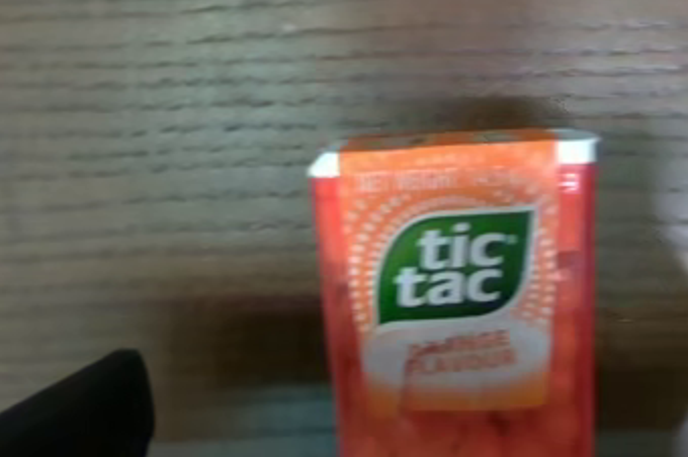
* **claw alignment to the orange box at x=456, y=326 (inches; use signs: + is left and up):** [-0.1, 0.6]
